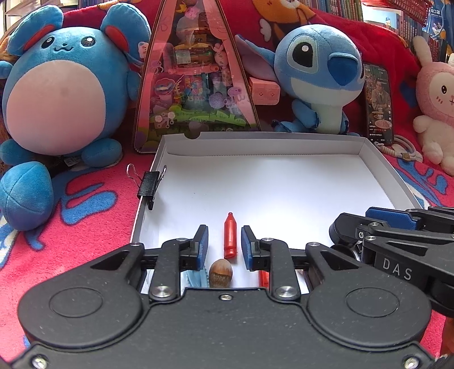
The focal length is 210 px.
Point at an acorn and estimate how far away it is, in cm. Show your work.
Location: (220, 276)
Edge pixels: (208, 273), (232, 273)
Size in the image = 232 - 208 = 24 px
Physical size: about 1.7 cm
Distance = focal length * physical size / size in the image = 210 * 1.7 / 24 = 14.9 cm
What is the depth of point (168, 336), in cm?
4.1
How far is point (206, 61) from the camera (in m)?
0.22
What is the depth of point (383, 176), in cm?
23.4
